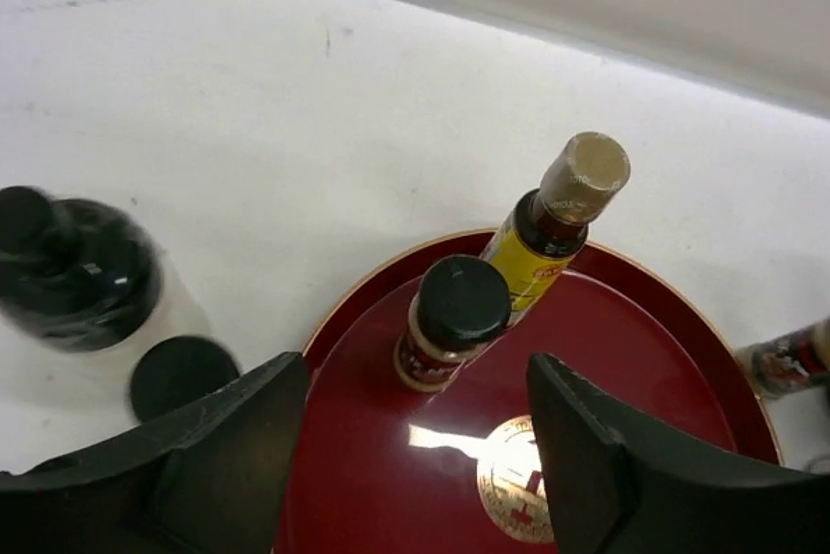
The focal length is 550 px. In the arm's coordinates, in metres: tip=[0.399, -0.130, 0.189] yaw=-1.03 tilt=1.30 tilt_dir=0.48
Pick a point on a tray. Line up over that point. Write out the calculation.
Tray: at (416, 528)
Spot straight below the gripper: (354, 455)
Error right in the image ≈ 0.036 m
Error up in the image ≈ -0.038 m
Image right, in the arm's axes = (cos(yaw), sin(yaw)) = (cos(-1.03), sin(-1.03)) = (0.515, -0.857)
Image up, in the arm's axes = (-sin(yaw), cos(yaw)) = (0.857, 0.515)
Move = error right × image right + error up × image up = 0.036 × (0.515, -0.857) + (-0.038) × (0.857, 0.515) = (-0.014, -0.050) m
Target = tip + move = (0.399, -0.130) + (-0.014, -0.050) = (0.385, -0.180) m
Length of the move = √((-0.014)² + (-0.050)²) = 0.052 m
Lined up to begin with (within 0.02 m)? 0.052 ≥ 0.02, so no
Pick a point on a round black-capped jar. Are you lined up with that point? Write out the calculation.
Round black-capped jar: at (459, 310)
Spot straight below the gripper: (354, 455)
Error right in the image ≈ 0.030 m
Error up in the image ≈ 0.045 m
Image right, in the arm's axes = (cos(yaw), sin(yaw)) = (cos(-1.03), sin(-1.03)) = (0.515, -0.857)
Image up, in the arm's axes = (-sin(yaw), cos(yaw)) = (0.857, 0.515)
Move = error right × image right + error up × image up = 0.030 × (0.515, -0.857) + 0.045 × (0.857, 0.515) = (0.054, -0.003) m
Target = tip + move = (0.399, -0.130) + (0.054, -0.003) = (0.453, -0.133) m
Length of the move = √(0.054² + (-0.003)²) = 0.054 m
Lined up (within 0.02 m)? 0.054 ≥ 0.02, so no
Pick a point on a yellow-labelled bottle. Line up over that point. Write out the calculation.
Yellow-labelled bottle: at (543, 233)
Spot straight below the gripper: (354, 455)
Error right in the image ≈ 0.068 m
Error up in the image ≈ 0.082 m
Image right, in the arm's axes = (cos(yaw), sin(yaw)) = (cos(-1.03), sin(-1.03)) = (0.515, -0.857)
Image up, in the arm's axes = (-sin(yaw), cos(yaw)) = (0.857, 0.515)
Move = error right × image right + error up × image up = 0.068 × (0.515, -0.857) + 0.082 × (0.857, 0.515) = (0.105, -0.016) m
Target = tip + move = (0.399, -0.130) + (0.105, -0.016) = (0.504, -0.146) m
Length of the move = √(0.105² + (-0.016)²) = 0.106 m
Lined up to begin with (within 0.02 m)? 0.106 ≥ 0.02, so no
